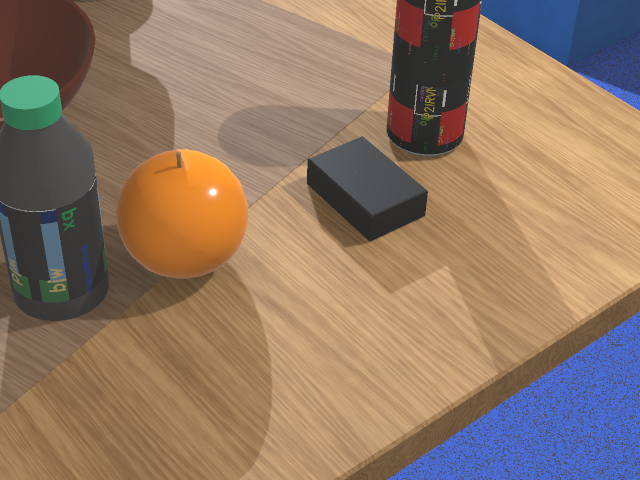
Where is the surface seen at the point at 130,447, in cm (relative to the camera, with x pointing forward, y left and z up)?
(61.9, 9.8, -10.7)

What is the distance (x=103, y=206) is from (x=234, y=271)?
103mm

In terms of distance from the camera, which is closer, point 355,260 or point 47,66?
point 355,260

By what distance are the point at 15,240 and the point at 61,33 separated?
0.812 ft

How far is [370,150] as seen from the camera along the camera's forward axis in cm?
77.4

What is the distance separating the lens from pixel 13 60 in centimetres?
85.9

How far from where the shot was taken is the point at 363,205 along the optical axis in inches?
28.87

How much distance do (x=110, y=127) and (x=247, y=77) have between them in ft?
0.36

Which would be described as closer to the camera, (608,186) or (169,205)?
(169,205)

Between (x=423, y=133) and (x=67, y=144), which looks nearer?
(x=67, y=144)

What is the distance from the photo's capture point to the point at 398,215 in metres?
0.74

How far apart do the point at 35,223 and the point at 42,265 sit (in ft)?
0.10

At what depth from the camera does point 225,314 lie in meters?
0.69

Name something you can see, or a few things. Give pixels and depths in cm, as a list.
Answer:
- bottle [49,205]: 62.7 cm

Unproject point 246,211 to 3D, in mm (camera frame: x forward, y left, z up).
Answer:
(695, 43, 17)

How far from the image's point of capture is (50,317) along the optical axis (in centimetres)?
68.2

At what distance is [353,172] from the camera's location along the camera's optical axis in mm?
757

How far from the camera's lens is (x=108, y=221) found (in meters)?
0.75
